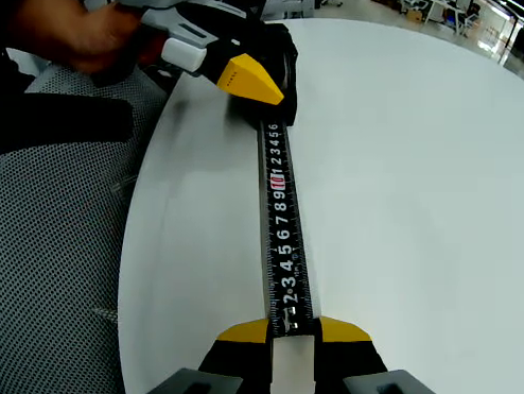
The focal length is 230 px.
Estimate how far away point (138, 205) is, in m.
0.166
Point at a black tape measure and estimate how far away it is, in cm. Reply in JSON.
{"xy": [290, 313], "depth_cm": 11.0}
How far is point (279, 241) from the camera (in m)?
0.130
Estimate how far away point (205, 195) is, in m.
0.167
